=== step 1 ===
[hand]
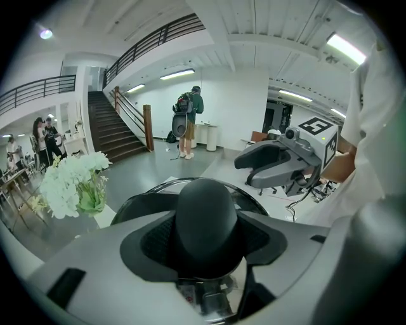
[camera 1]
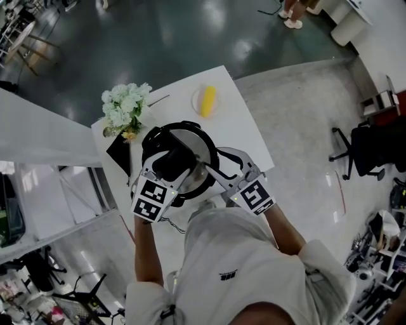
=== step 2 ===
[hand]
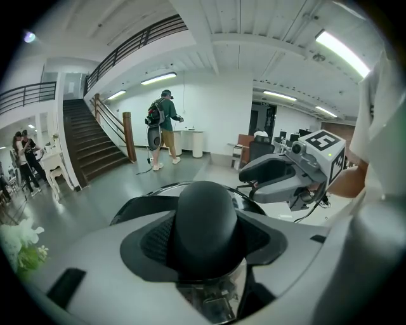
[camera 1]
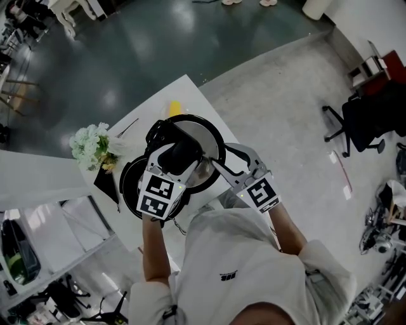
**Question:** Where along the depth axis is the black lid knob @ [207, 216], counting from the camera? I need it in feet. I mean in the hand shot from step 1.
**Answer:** about 0.3 ft

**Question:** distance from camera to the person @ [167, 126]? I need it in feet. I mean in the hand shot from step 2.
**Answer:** about 5.8 ft

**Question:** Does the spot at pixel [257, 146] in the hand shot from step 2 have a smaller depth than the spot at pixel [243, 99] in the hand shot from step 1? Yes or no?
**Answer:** yes

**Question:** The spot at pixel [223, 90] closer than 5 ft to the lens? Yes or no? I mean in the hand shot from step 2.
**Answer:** no

